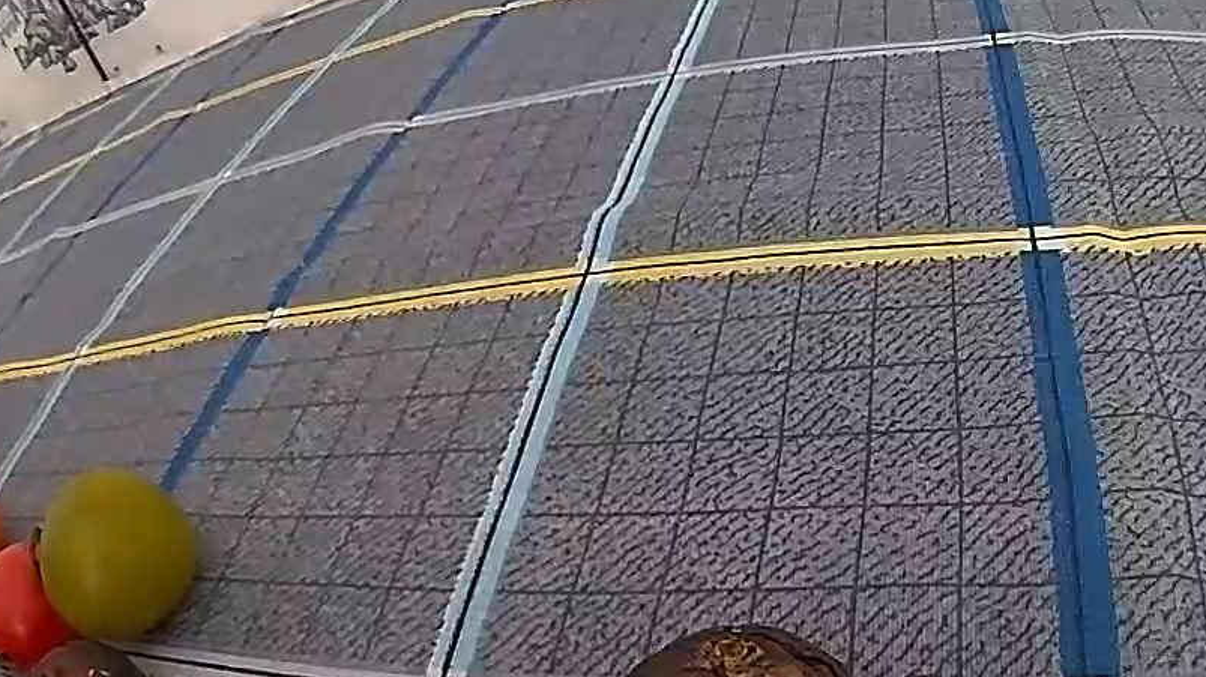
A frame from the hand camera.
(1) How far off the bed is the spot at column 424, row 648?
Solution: 0 millimeters
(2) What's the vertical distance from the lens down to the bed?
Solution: 122 millimeters
